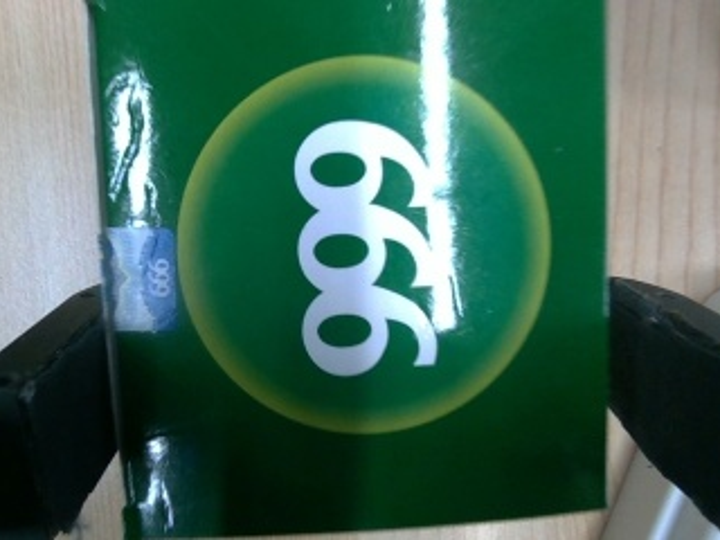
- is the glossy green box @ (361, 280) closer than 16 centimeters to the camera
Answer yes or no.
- Yes
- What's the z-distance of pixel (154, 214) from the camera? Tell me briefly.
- About 6.7 centimeters.
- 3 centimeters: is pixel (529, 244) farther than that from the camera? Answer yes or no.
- Yes
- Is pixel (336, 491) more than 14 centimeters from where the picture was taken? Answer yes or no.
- No
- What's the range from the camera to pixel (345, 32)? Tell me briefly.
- About 6.8 centimeters.
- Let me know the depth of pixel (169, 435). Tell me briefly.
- 6.6 centimeters, roughly.
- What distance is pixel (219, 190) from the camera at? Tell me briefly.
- Around 6.8 centimeters.
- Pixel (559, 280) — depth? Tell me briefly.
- Looks like 7.4 centimeters.
